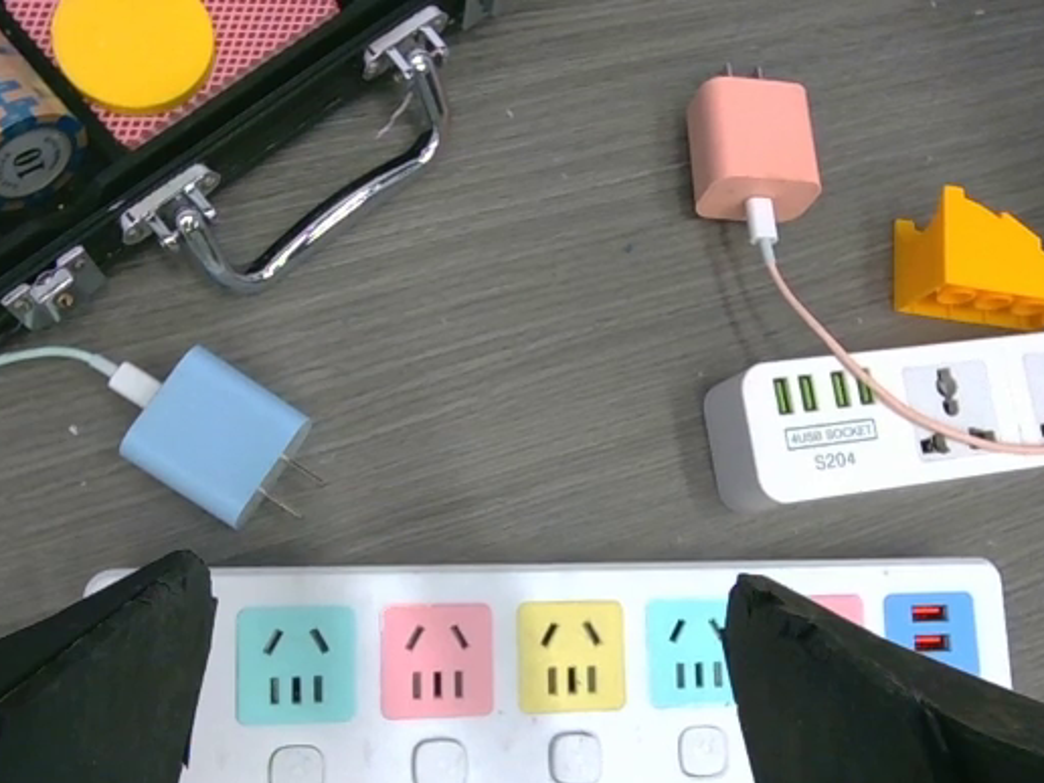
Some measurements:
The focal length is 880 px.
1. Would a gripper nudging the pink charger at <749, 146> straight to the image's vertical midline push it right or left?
left
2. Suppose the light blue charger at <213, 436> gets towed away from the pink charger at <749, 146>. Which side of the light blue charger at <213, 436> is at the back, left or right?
right
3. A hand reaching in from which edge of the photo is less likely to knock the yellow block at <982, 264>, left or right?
left
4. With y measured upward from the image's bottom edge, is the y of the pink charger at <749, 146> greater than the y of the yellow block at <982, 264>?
yes
